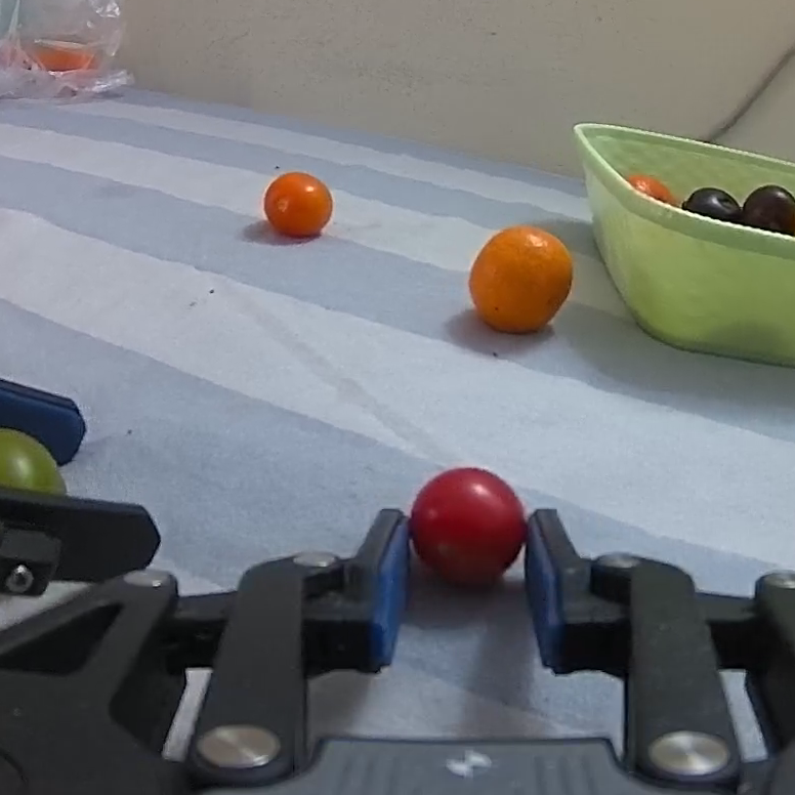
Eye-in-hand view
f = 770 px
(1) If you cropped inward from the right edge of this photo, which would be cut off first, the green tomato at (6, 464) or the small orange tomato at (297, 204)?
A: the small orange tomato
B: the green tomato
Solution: A
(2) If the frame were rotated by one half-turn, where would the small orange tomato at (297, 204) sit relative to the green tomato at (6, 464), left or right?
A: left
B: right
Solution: A
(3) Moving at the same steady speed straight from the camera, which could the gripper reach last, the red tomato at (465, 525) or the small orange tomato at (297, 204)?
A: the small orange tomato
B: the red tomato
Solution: A
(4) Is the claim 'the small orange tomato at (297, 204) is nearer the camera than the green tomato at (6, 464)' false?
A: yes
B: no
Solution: A
